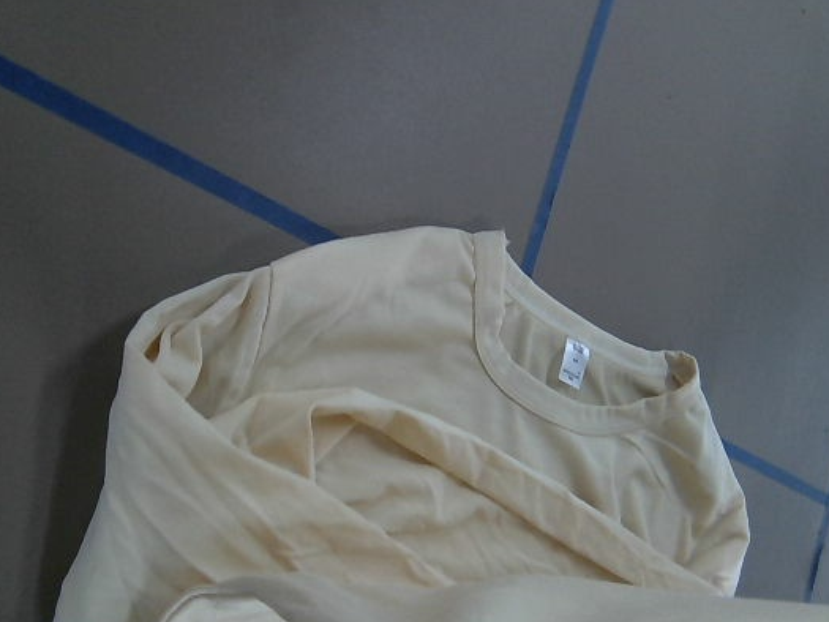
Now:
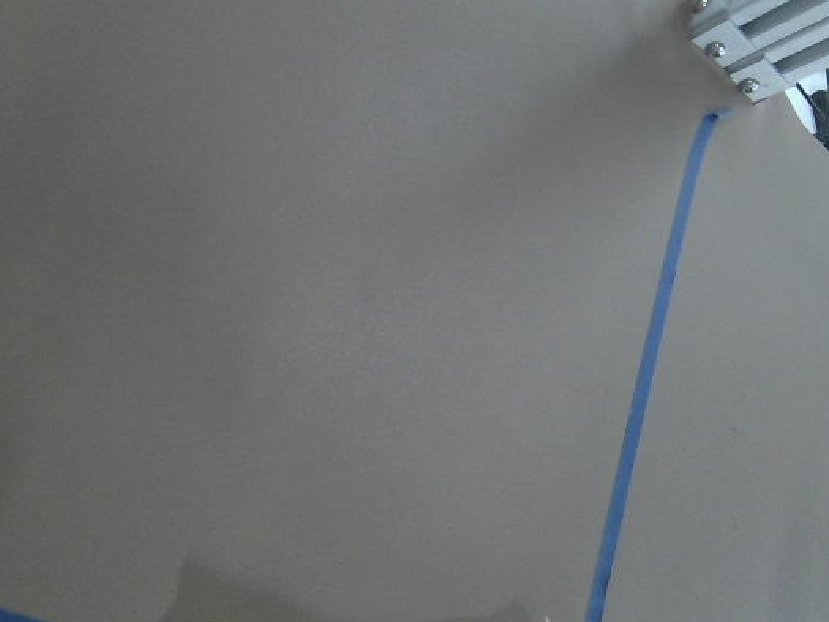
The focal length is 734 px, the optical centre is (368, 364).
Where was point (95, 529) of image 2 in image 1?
[171, 74]
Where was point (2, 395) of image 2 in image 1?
out of view
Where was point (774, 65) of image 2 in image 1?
out of view
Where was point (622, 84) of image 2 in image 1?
out of view
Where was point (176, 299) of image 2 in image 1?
out of view
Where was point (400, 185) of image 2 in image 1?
out of view
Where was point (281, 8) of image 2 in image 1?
out of view
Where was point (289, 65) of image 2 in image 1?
out of view
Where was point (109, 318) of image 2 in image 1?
out of view
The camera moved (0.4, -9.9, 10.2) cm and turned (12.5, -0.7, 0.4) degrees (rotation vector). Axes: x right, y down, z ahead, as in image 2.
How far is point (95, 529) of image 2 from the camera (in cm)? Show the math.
In image 1: (171, 74)
Lens distortion: small
Corrected for the turn = (171, 74) rotated by (-12.5, 0.7, -0.4) degrees = (190, 249)
Disparity in y = 249 - 529 = -280 px
Pixels from centre = 249 - 364 = -115 px
Depth = (focal length × move down - pixels from centre × move ahead) / disparity = (734 × (-9.9) - (-115) × 10.2) / (-280) = (-7266.6 - (-1173)) / (-280) = -6093.6 / (-280) = 21.8 cm
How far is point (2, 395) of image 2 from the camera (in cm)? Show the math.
In image 1: out of view, so can't triangulate
Depth ≈ 21.0 cm
